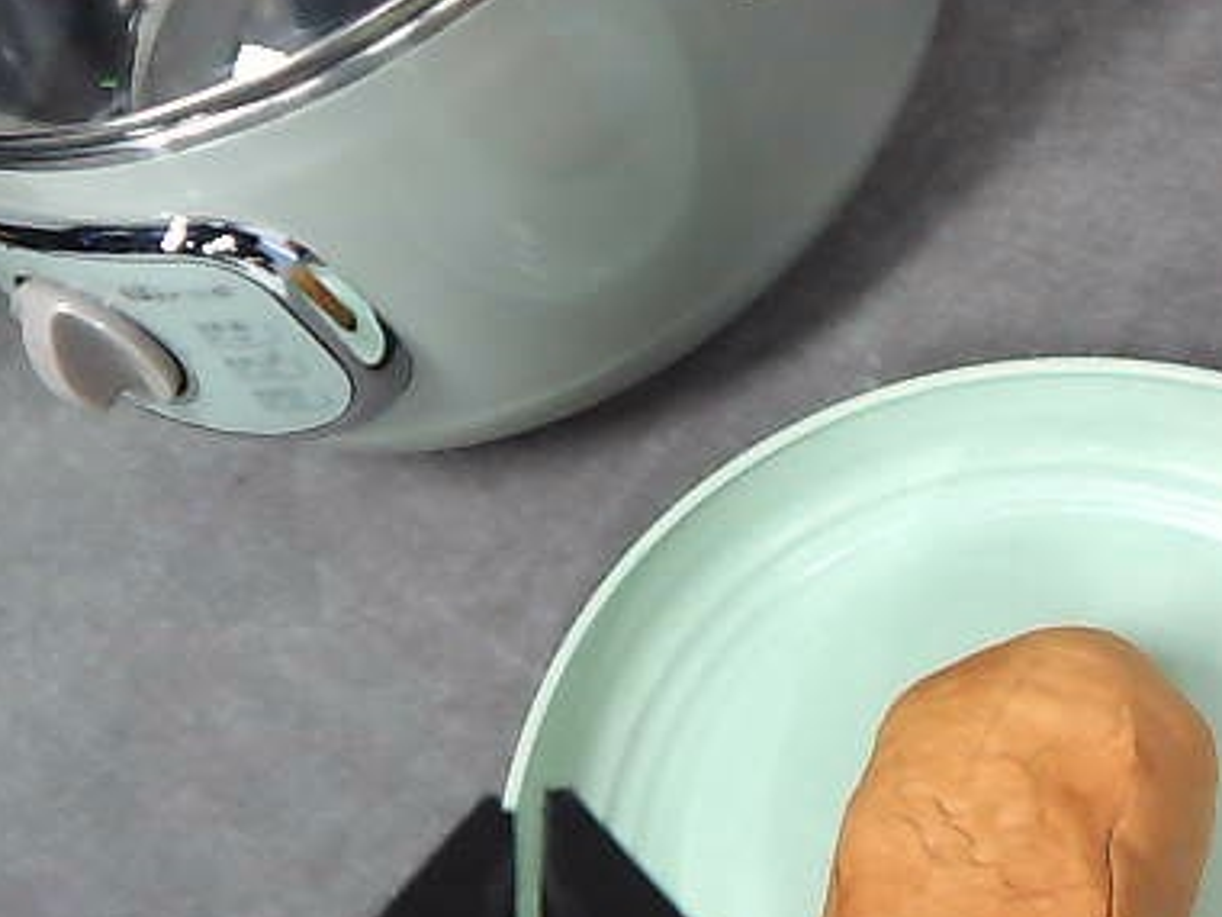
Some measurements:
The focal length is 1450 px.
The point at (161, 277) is 10.7 cm above the work surface.
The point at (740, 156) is 6.6 cm above the work surface.
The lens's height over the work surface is 29.1 cm.
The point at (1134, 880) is 5.3 cm above the work surface.
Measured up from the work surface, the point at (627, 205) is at 7.6 cm.
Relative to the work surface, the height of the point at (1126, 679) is 5.0 cm.
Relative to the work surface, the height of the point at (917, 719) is 5.3 cm.
